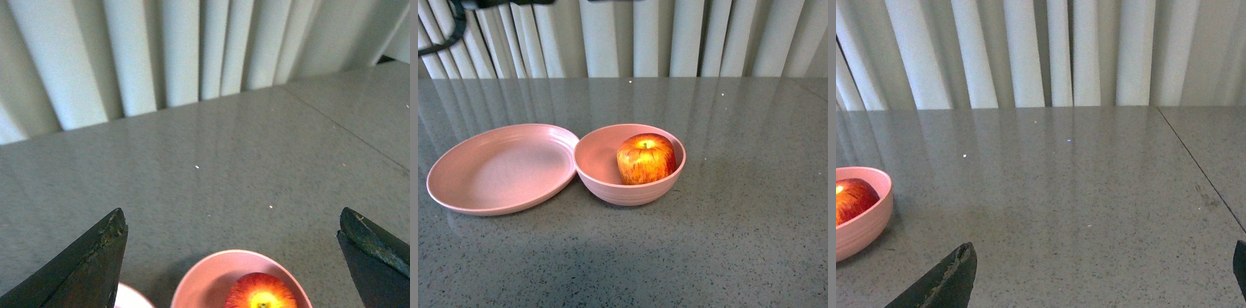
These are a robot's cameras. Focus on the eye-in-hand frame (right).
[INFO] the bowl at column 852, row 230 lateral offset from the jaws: left: 0.199 meters
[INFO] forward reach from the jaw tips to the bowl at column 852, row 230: 0.142 meters
